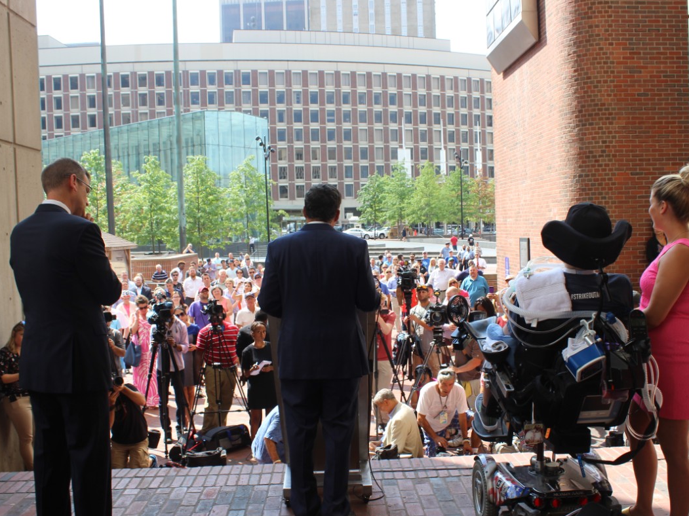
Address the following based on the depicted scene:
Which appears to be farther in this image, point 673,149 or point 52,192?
point 673,149

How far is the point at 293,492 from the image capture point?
4014 millimetres

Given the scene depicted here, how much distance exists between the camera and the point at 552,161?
41.7 ft

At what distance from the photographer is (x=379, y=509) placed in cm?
433

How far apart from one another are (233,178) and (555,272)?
48.6 m

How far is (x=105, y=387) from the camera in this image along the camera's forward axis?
344 centimetres

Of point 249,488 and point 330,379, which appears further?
point 249,488

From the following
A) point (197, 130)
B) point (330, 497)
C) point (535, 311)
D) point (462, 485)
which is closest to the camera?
point (535, 311)

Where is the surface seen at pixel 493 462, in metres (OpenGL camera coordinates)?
(0.80, -1.10, -3.89)

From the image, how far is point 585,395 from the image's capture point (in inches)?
127

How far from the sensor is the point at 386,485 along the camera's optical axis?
478 cm

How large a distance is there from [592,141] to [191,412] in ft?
24.7

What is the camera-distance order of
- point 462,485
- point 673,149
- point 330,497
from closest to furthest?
point 330,497 → point 462,485 → point 673,149

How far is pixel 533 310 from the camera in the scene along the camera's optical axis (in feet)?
10.9

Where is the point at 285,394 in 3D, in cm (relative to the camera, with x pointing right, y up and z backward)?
(-32, -73, -394)

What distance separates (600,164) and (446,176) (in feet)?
218

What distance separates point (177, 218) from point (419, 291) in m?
34.6

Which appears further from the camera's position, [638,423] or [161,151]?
[161,151]

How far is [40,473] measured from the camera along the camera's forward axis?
3.43m

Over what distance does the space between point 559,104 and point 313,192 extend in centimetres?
931

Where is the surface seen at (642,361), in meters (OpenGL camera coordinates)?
(1.31, -0.45, -3.17)

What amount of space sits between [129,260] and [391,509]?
2249 cm

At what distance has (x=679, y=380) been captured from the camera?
137 inches
